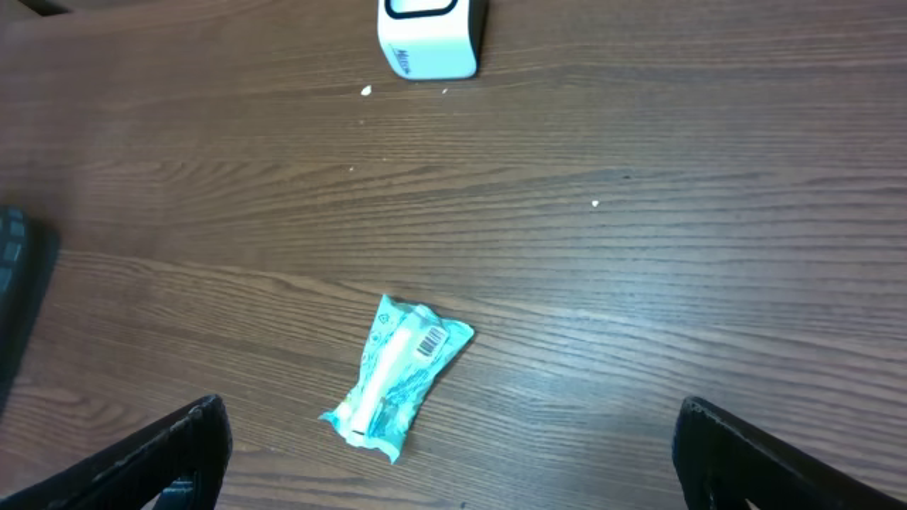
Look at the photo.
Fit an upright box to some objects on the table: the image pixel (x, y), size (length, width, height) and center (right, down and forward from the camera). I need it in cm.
teal plastic packet: [407, 346], [11.8, 7.5, 4.6], [-4.3, 9.9, 37.4] cm

